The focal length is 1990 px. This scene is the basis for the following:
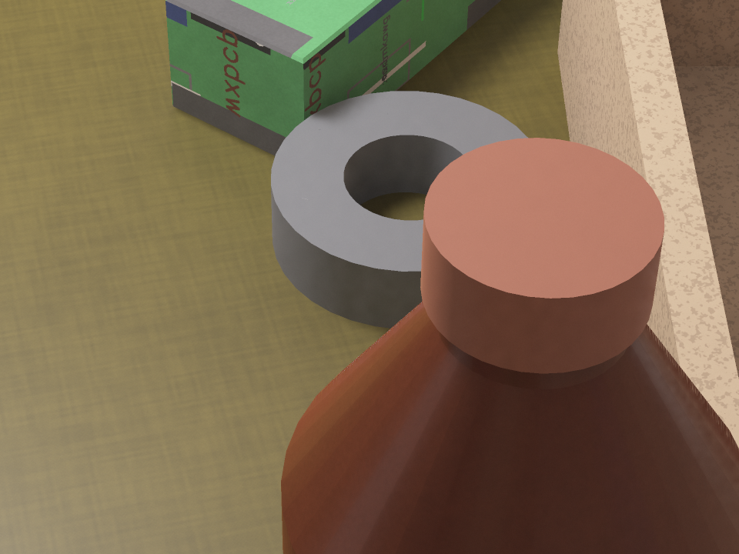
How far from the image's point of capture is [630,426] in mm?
257

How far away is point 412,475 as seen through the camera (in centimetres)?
26.0

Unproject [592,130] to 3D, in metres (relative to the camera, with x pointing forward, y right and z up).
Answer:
(0.482, 0.054, 0.036)

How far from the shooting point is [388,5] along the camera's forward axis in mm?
515

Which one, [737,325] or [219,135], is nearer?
[737,325]

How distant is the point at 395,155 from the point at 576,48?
0.056 meters

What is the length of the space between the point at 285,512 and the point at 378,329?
197 millimetres

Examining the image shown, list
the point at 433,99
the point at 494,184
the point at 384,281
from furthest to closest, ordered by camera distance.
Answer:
the point at 433,99 > the point at 384,281 > the point at 494,184

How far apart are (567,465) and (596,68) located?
235 millimetres

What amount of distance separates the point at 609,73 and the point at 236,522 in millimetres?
132

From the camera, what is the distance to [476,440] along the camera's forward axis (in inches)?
10.02

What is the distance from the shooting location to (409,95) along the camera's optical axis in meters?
0.509

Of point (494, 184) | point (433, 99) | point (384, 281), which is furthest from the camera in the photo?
point (433, 99)

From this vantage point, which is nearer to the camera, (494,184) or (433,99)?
(494,184)

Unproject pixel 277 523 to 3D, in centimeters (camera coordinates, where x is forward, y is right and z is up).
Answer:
(43.1, -2.0, -5.3)

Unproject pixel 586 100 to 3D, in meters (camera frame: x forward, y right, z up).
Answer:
(0.494, 0.054, 0.044)

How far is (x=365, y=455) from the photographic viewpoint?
0.266 m

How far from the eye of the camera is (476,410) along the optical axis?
0.833 ft

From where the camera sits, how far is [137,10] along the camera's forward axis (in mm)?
566

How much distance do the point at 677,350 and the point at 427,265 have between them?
12.8 centimetres

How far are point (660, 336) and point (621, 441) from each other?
0.429 feet

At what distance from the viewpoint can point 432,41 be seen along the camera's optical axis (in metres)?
0.545
